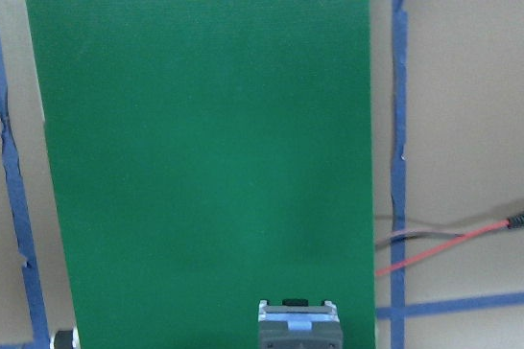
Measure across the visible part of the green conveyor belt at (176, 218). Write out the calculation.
Real size ≈ 14.6 cm
Edge pixels: (61, 221), (372, 215)
Apparent size = √((372 − 61)² + (221 − 215)²) = 311 px
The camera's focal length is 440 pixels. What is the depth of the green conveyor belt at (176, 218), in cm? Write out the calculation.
Distance = focal length × real size ÷ apparent size = 440 × 14.6 ÷ 311 = 20.7 cm
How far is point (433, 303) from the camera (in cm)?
30.7
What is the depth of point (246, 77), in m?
0.199
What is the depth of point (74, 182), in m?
0.201
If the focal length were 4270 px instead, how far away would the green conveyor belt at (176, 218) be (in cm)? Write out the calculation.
Distance = focal length × real size ÷ apparent size = 4270 × 14.6 ÷ 311 = 200.5 cm
